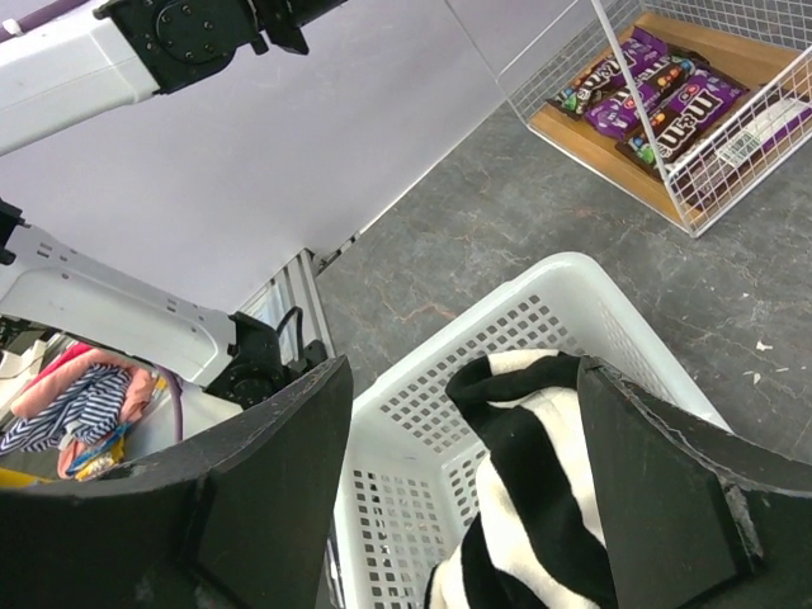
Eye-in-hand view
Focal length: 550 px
Give me the side offset to the basket at pixel (406, 506), measured from the fingertips. Reply in plain English.

Close to 2.0 inches to the left.

Along the approach axis only, how far from the fingertips to the basket at pixel (406, 506)? Reply in plain English.

2.9 inches in the pointing direction.

